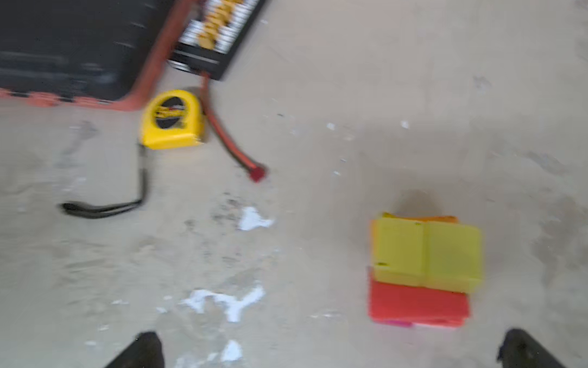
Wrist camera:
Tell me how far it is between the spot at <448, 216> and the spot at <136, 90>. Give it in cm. 32.5 centimetres
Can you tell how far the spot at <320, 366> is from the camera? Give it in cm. 28.2 centimetres
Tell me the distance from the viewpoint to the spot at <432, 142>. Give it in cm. 32.4 centimetres
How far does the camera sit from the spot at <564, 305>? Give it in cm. 25.6 centimetres
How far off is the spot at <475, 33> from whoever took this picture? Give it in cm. 35.8 centimetres
